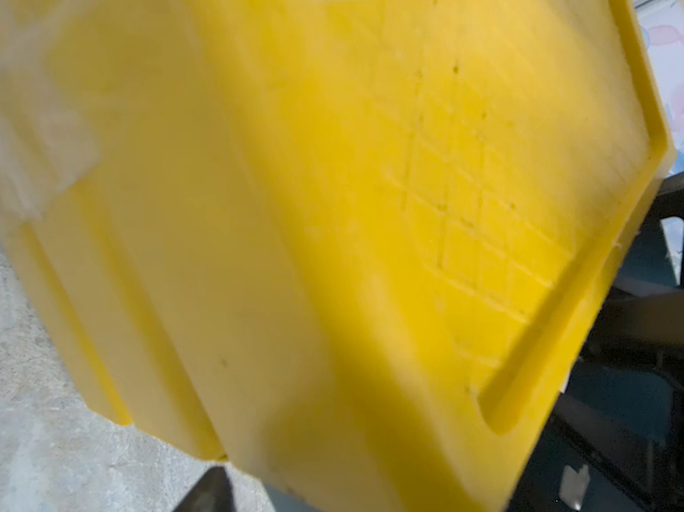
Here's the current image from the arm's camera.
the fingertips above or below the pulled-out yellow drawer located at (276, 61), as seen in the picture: Below.
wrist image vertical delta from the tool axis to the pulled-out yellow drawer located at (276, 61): Up by 8.1 cm.
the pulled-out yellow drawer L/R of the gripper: Left.
